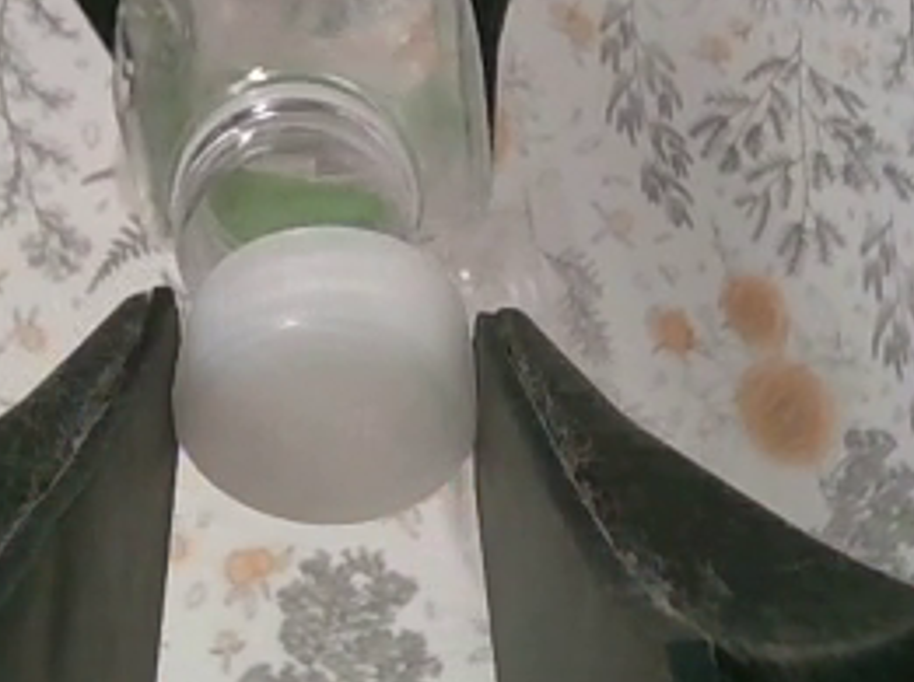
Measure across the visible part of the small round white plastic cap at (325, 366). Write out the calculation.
Actual size ≈ 3.2 cm
Edges: (325, 229), (325, 522)
Apparent size = 522 - 229 = 293 px
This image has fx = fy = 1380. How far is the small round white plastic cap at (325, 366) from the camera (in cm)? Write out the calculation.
Depth = focal length * actual size / apparent size = 1380 * 3.2 / 293 = 15.1 cm
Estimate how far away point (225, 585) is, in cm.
46.9
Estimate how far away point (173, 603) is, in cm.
46.3
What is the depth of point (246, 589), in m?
0.470
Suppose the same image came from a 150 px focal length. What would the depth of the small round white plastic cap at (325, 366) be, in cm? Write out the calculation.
Depth = focal length * actual size / apparent size = 150 * 3.2 / 293 = 1.6 cm
